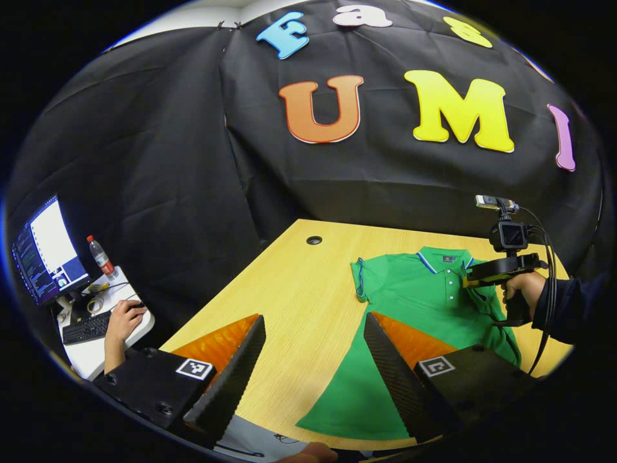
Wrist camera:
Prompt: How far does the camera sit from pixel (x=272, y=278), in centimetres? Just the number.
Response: 53.6

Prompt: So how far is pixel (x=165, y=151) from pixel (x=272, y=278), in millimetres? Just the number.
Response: 600

